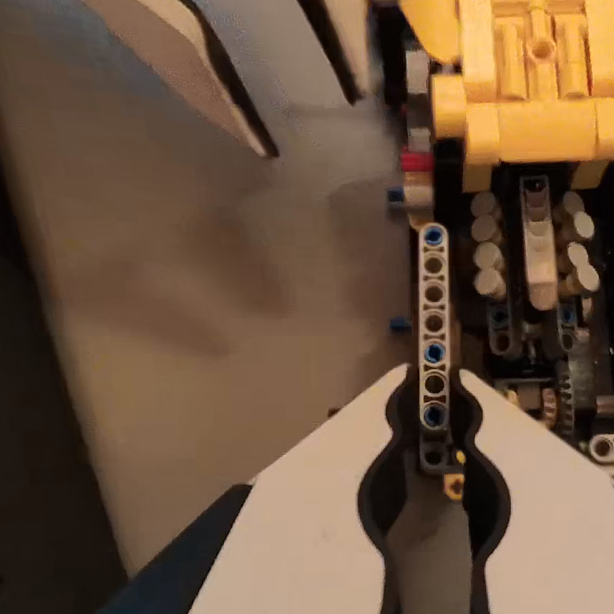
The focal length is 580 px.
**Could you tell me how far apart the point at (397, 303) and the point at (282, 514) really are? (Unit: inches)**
4.9 in

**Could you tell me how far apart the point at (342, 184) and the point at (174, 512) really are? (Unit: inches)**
5.0 in

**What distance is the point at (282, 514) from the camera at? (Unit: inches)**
3.4 in

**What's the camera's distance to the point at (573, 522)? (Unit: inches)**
3.0 in

